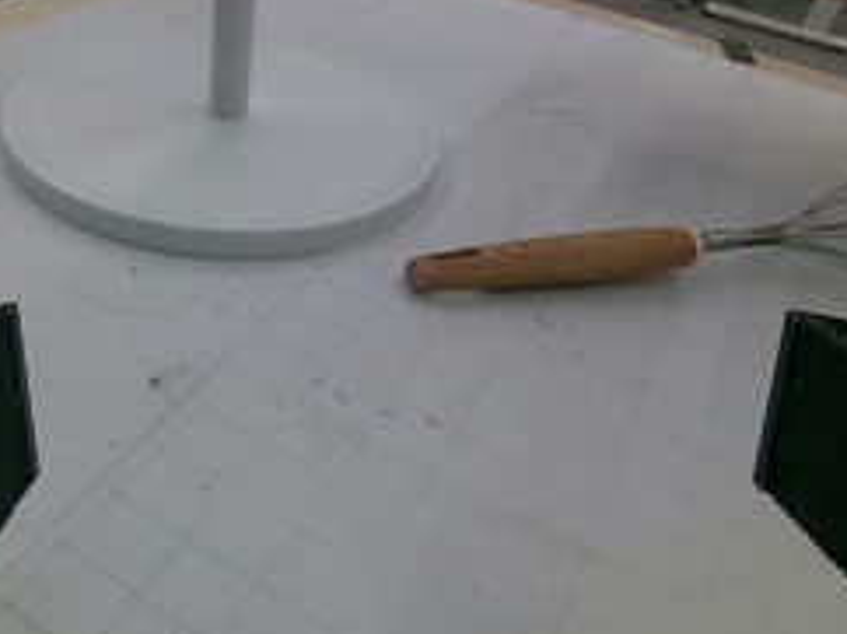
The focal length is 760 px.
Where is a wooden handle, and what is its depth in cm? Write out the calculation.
Position in the image: (610, 253)
Endpoints: (407, 276), (696, 247)
Span in pixels = √((696 - 407)² + (276 - 247)²) = 290 px
Real span ≈ 12.1 cm
Distance = focal length × real span / span in pixels = 760 × 12.1 / 290 = 31.7 cm
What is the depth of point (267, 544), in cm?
20.2
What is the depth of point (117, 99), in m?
0.371
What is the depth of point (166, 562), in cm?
19.4
